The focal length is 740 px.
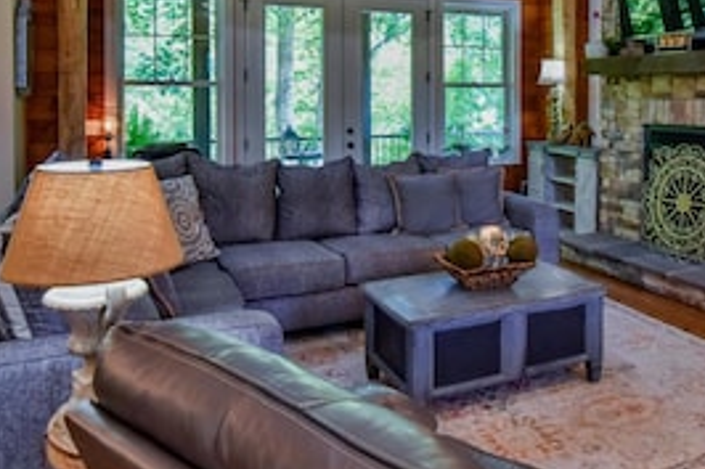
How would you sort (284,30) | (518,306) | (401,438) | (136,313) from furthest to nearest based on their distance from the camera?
(284,30) → (518,306) → (136,313) → (401,438)

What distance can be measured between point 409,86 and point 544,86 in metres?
1.55

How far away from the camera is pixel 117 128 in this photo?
6045mm

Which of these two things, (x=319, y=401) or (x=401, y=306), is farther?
(x=401, y=306)

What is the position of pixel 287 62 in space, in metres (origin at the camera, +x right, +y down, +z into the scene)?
(-0.52, -1.49, 6.37)

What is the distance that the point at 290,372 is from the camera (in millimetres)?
1205

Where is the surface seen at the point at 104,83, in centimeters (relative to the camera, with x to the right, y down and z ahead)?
(-183, -120, 598)

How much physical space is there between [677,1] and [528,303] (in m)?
2.78

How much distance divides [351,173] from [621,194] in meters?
2.30

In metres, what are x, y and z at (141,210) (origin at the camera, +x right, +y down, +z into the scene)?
(-0.47, -0.07, 1.88)

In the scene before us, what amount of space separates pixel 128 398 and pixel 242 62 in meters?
5.20

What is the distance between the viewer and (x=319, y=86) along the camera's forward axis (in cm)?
650

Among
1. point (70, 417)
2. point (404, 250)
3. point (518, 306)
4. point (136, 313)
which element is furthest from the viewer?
point (404, 250)

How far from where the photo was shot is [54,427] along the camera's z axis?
6.67 ft

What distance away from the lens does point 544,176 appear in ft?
22.8

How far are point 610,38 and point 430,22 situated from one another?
6.01 feet

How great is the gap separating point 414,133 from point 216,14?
2.05 m

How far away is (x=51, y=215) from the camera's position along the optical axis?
1853 mm

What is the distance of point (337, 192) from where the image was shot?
4.69m

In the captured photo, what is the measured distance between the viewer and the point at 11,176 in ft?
16.6

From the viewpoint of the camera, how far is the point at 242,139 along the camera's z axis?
634 centimetres

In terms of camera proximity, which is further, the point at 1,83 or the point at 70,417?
the point at 1,83

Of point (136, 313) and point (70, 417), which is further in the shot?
point (136, 313)
